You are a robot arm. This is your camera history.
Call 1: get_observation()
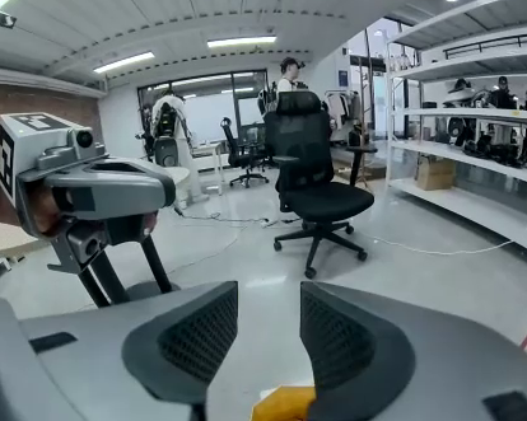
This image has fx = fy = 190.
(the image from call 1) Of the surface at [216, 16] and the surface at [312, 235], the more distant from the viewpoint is the surface at [216, 16].
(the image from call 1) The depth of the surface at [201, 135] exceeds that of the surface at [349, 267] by 3.5 meters.
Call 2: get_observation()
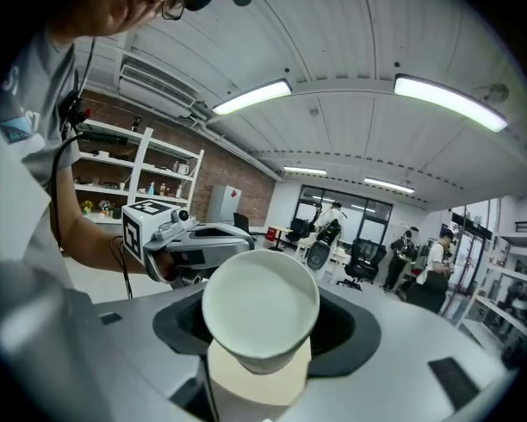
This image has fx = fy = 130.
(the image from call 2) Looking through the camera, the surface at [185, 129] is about 2.4 meters away.
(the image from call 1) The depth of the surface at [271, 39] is 2.7 meters.
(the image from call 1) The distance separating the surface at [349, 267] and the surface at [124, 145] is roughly 5.8 meters.
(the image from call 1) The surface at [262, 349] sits 0.8 meters from the camera.
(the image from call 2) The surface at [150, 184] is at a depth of 2.1 meters.
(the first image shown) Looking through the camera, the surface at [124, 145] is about 4.4 meters away.
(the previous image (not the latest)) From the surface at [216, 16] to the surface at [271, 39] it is 1.1 meters.
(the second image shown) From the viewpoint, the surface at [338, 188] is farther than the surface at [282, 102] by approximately 2.8 meters.
